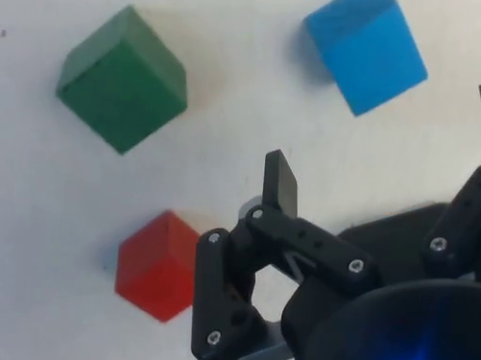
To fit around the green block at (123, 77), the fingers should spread 6.5 cm.
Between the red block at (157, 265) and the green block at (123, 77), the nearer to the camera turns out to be the green block.
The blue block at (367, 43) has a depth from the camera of 31.4 cm.
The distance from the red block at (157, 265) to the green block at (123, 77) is 13.6 cm.
